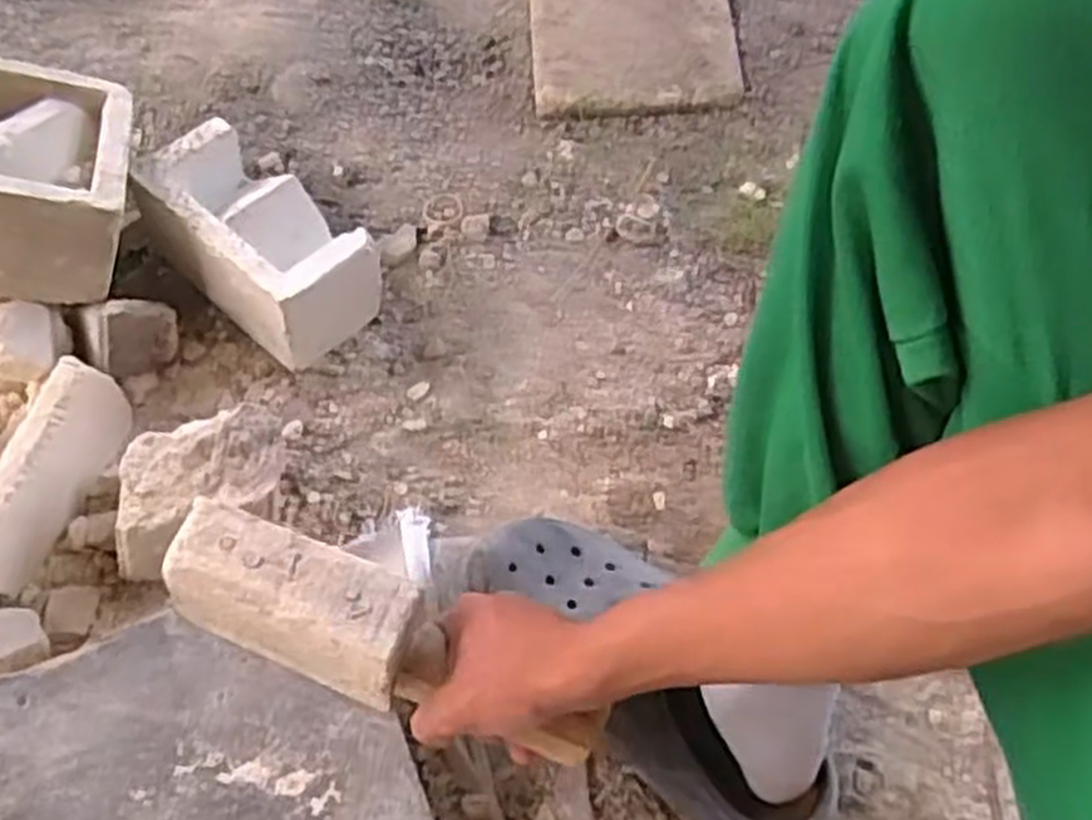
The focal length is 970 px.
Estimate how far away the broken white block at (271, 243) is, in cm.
83.4
